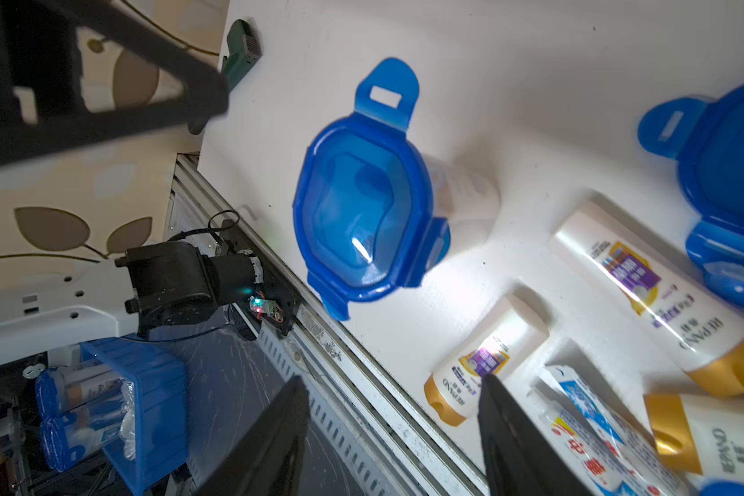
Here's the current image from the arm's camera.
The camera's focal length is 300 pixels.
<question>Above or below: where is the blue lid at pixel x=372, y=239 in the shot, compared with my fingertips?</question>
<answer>In the shot, the blue lid at pixel x=372, y=239 is above the fingertips.</answer>
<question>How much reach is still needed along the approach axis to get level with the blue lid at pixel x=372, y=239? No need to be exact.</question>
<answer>That'd be 6 cm.</answer>
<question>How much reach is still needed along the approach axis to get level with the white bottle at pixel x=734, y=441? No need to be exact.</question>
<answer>That'd be 3 cm.</answer>
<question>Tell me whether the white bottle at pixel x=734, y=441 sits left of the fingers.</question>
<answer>no</answer>
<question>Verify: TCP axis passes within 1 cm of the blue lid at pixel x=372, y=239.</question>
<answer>no</answer>
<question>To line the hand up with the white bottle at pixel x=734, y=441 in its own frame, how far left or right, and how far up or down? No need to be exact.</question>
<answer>Shift 18 cm to the right and 8 cm down.</answer>
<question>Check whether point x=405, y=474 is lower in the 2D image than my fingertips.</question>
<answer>Yes.</answer>
